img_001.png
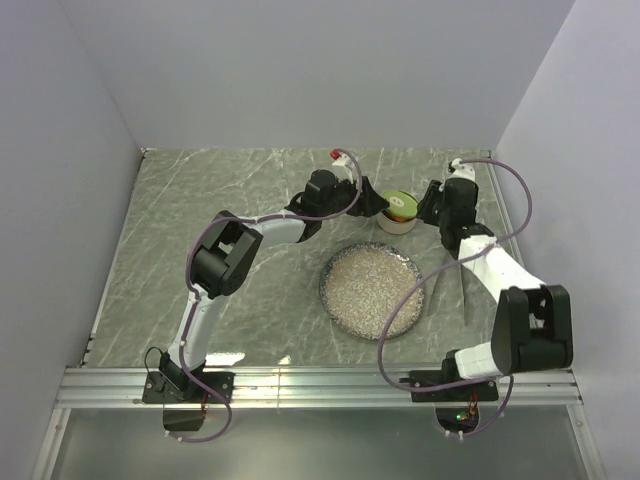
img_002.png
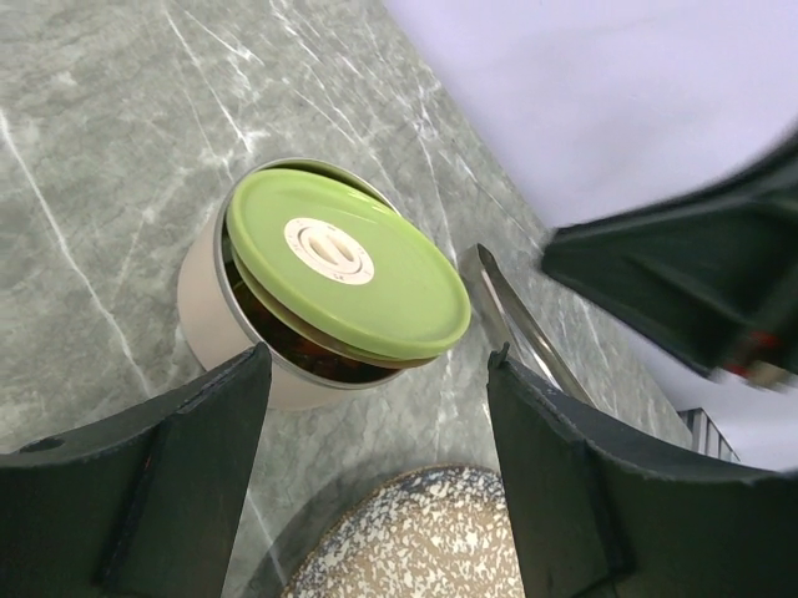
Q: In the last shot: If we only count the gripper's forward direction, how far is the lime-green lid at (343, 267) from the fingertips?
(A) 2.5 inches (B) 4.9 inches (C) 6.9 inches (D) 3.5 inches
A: A
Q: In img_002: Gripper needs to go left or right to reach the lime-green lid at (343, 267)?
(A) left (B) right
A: A
